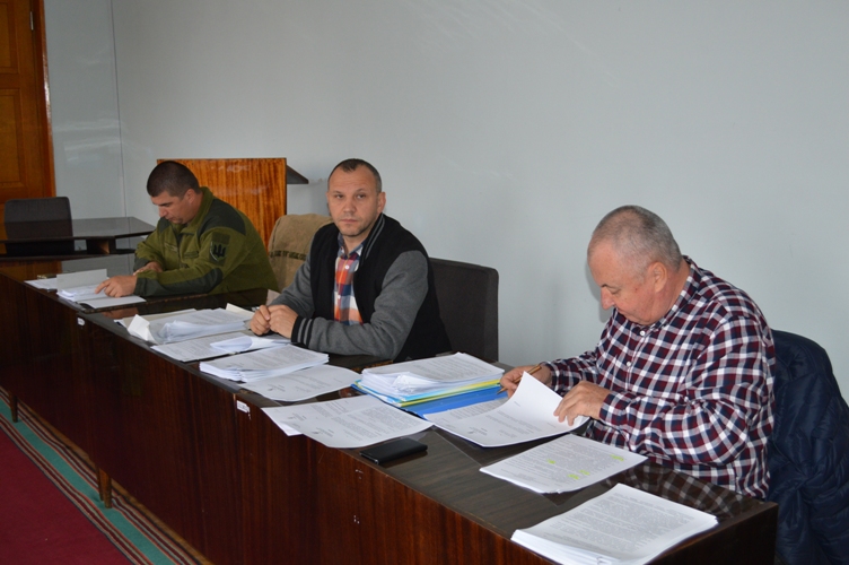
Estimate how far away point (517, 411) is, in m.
2.282
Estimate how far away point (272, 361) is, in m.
2.855
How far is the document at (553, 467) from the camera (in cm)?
206.9
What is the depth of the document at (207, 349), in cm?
301.8
